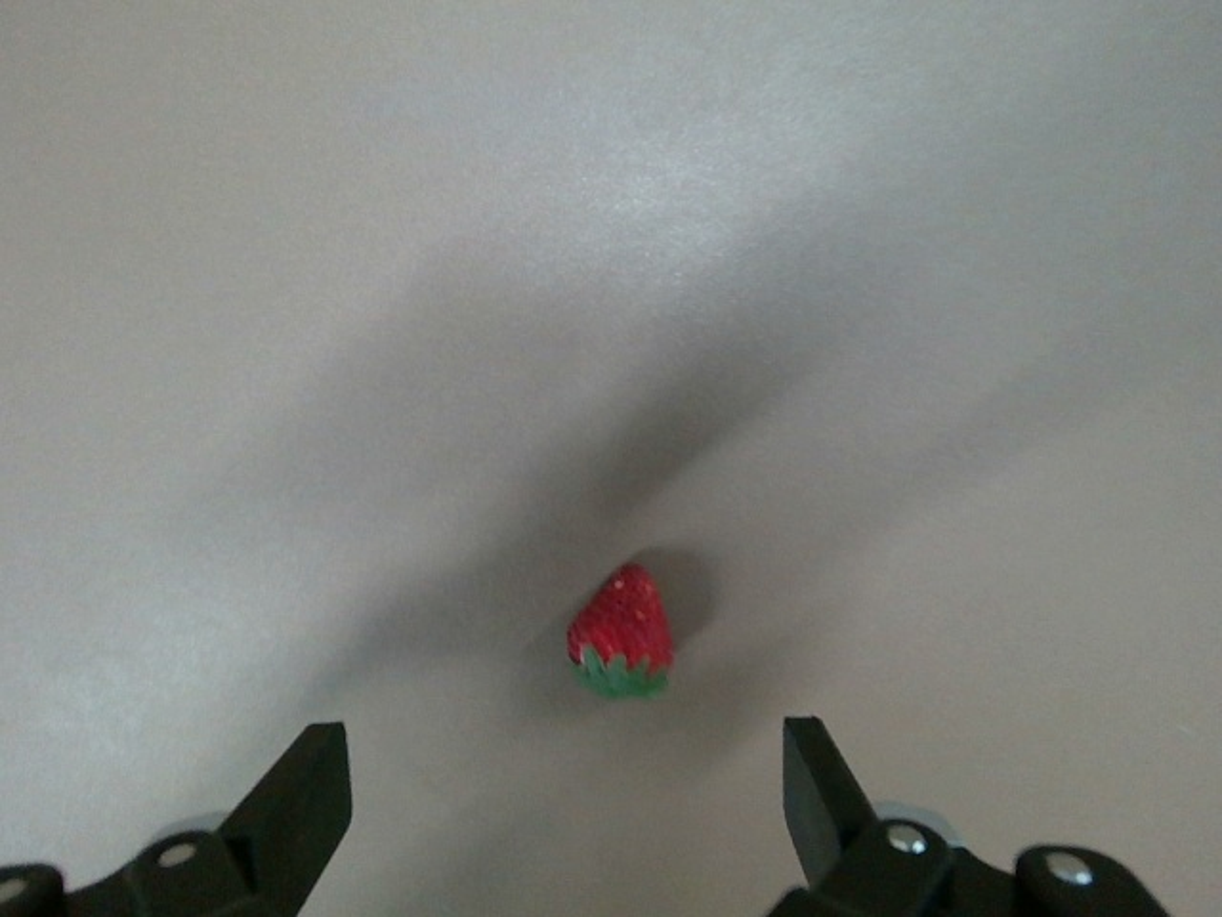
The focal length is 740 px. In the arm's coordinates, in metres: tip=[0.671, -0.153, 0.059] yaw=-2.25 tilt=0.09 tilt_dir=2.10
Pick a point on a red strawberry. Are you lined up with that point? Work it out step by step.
Red strawberry: at (621, 650)
Spot straight below the gripper: (579, 649)
Error right in the image ≈ 0.012 m
Error up in the image ≈ 0.001 m
Image right, in the arm's axes = (cos(yaw), sin(yaw)) = (cos(-2.25), sin(-2.25)) = (-0.628, -0.778)
Image up, in the arm's axes = (-sin(yaw), cos(yaw)) = (0.778, -0.628)
Move = error right × image right + error up × image up = 0.012 × (-0.628, -0.778) + 0.001 × (0.778, -0.628) = (-0.007, -0.010) m
Target = tip + move = (0.671, -0.153) + (-0.007, -0.010) = (0.664, -0.163) m
Distance to move = √((-0.007)² + (-0.010)²) = 0.012 m
Lined up (within 0.02 m)? 0.012 < 0.02, so yes
